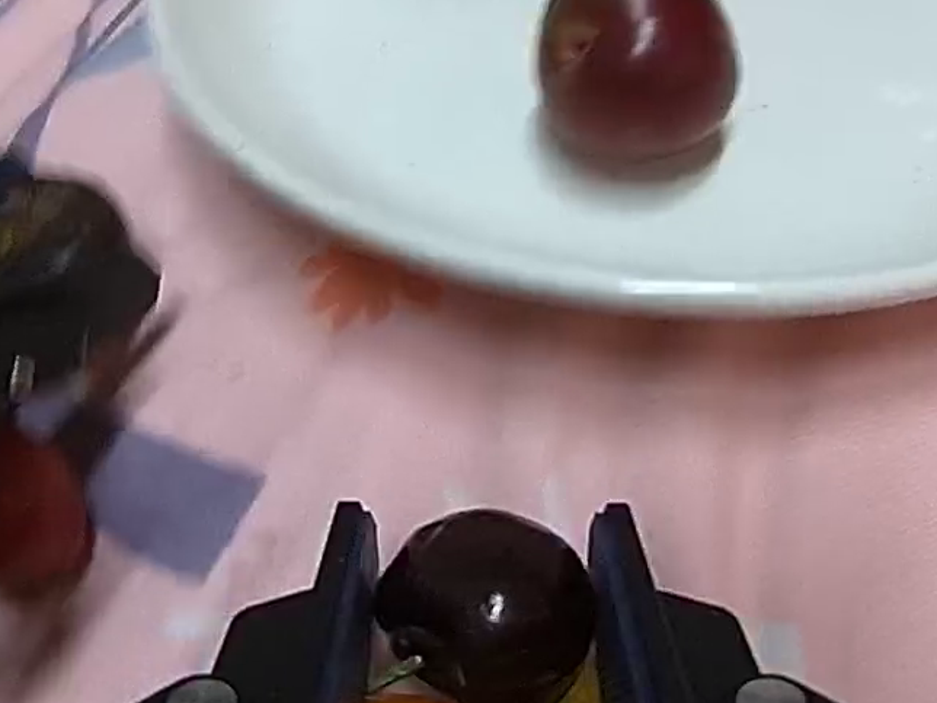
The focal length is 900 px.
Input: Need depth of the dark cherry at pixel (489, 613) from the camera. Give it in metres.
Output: about 0.10 m
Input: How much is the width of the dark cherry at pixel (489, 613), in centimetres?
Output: about 3 cm
